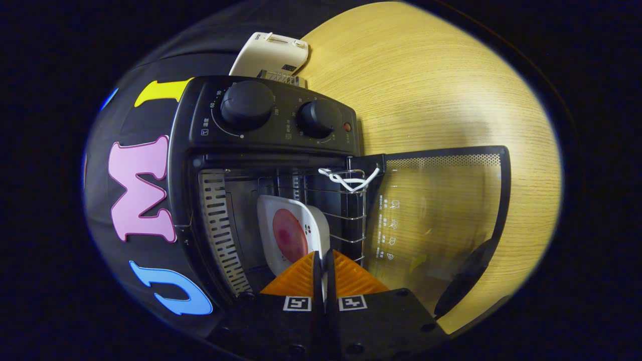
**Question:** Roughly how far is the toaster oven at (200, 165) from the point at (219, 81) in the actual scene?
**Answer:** roughly 6.8 cm

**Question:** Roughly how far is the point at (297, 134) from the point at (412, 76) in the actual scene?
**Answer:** roughly 14.1 cm

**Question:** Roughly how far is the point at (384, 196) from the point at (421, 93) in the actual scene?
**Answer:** roughly 13.4 cm

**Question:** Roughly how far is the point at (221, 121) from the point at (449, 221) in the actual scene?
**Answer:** roughly 20.4 cm

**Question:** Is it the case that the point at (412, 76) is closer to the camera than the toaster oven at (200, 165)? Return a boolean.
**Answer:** false

